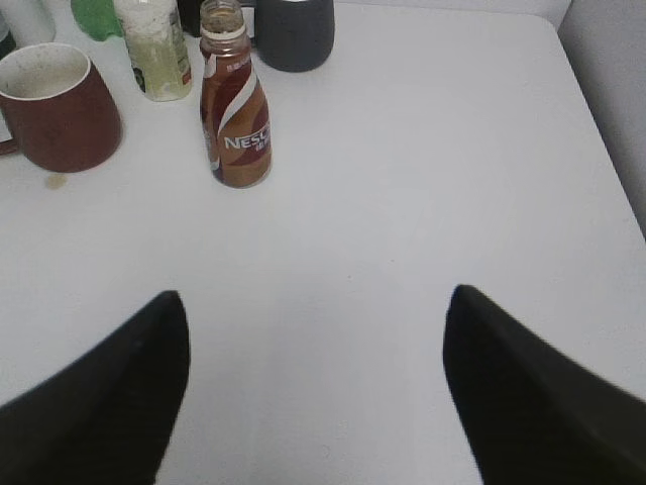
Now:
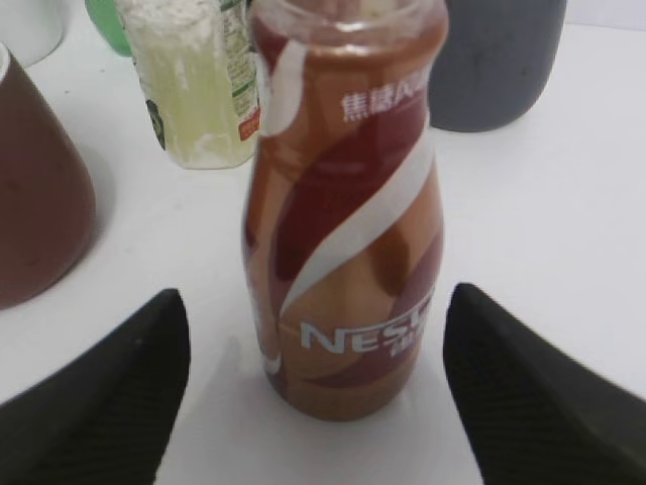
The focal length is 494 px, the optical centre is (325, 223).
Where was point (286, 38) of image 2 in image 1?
[210, 52]
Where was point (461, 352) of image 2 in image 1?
on the gripper
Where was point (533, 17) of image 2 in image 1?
[313, 16]
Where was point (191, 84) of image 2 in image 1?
[158, 59]
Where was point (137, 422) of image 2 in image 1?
on the gripper
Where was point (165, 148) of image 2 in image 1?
[145, 91]
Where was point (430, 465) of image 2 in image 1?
[278, 195]
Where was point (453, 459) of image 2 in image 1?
[286, 192]
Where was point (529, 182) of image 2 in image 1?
[324, 94]
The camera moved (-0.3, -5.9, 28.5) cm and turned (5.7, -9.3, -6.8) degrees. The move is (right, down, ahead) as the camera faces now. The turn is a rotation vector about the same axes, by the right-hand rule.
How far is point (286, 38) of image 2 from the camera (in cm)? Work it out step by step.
In image 1: (210, 52)
Lens distortion: small
Corrected for the turn = (210, 52) rotated by (-5.7, 9.3, 6.8) degrees = (311, 101)
Disparity in y = 101 − 38 = 63 px
Pixels from centre = 101 − 223 = -122 px
Depth = (focal length × move down − pixels from centre × move ahead) ÷ disparity = (494 × (-5.9) − (-122) × 28.5) ÷ 63 = (-2914.6 − (-3477)) ÷ 63 = 562.4 ÷ 63 = 8.9 cm
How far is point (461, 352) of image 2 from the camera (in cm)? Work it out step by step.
In image 1: it moves with the camera, so can't triangulate
Depth ≈ 11.0 cm
